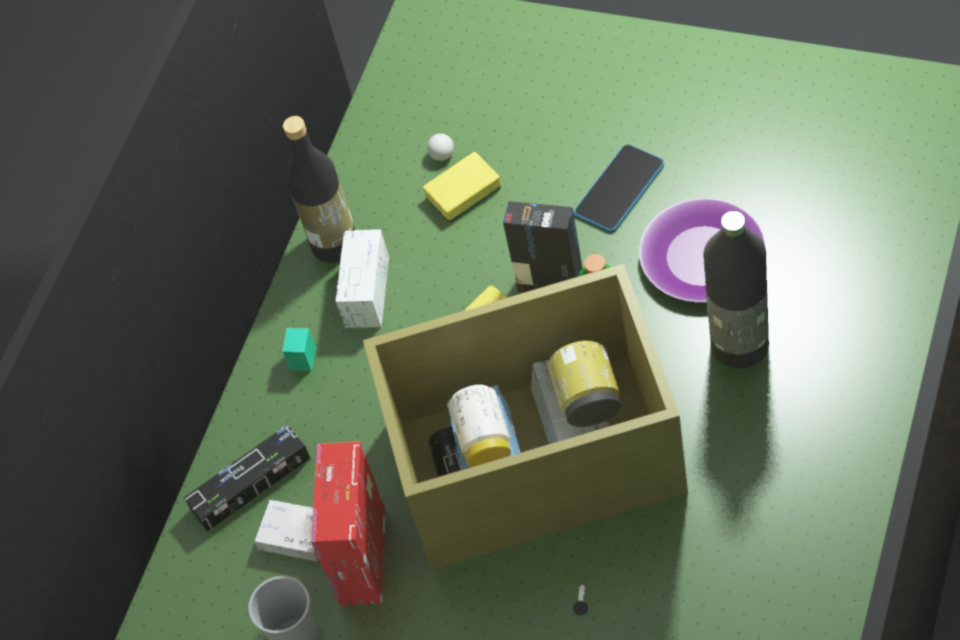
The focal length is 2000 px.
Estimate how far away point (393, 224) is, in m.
3.18
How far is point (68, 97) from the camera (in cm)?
454.6
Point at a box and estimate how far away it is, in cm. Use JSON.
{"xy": [541, 244], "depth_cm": 294.9}
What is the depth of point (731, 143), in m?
3.17
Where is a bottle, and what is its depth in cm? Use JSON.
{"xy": [737, 294], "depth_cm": 278.0}
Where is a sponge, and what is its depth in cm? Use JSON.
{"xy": [462, 187], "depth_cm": 315.7}
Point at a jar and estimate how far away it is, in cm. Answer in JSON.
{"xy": [479, 425], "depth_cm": 273.4}
